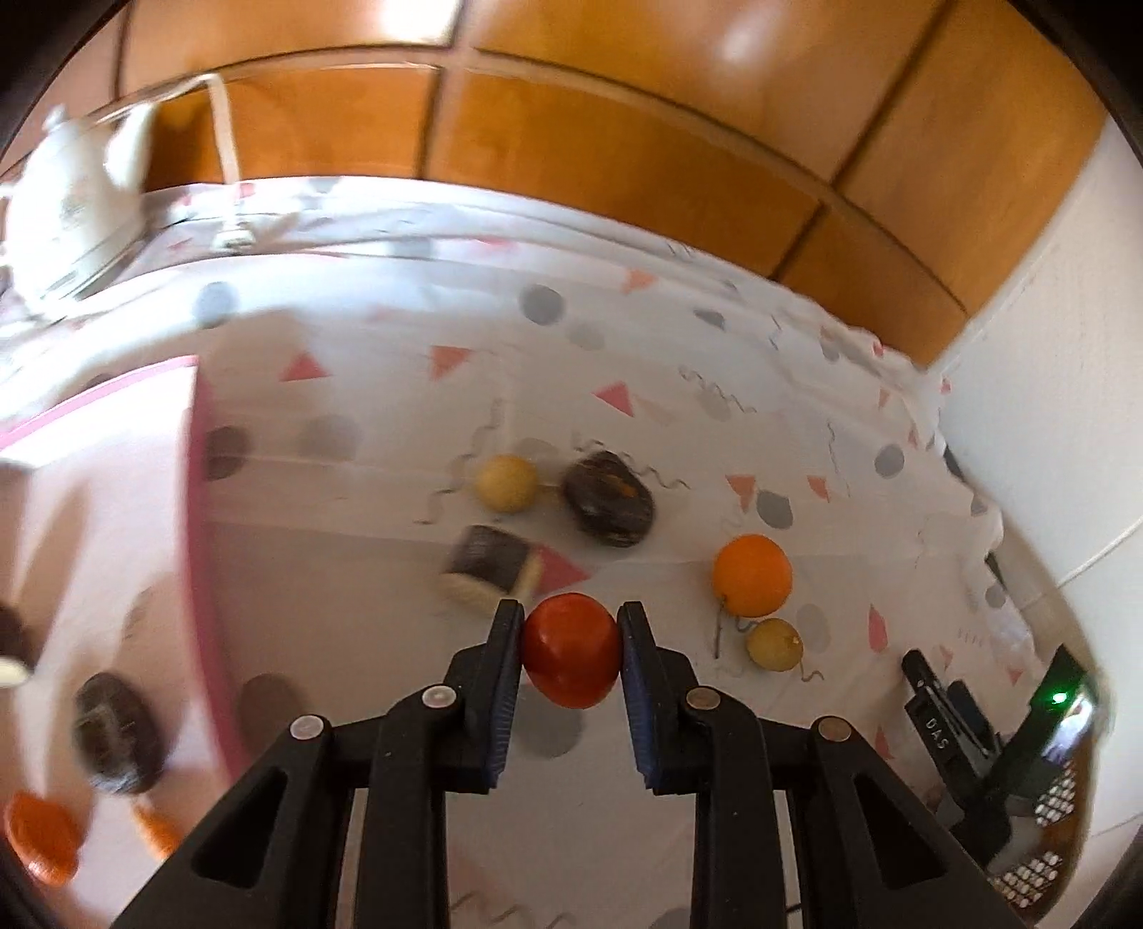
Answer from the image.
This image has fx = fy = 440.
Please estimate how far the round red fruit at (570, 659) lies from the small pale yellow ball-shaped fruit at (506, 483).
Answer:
Approx. 3.8 inches
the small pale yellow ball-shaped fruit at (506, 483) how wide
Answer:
Approx. 1.1 inches
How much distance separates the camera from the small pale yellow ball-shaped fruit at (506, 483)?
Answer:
Approx. 7.2 inches
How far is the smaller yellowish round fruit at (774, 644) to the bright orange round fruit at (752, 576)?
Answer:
Approx. 1.4 inches
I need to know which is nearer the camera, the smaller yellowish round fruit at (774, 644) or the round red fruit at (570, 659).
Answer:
The round red fruit
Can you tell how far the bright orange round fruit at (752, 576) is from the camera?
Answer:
Approx. 7.3 inches
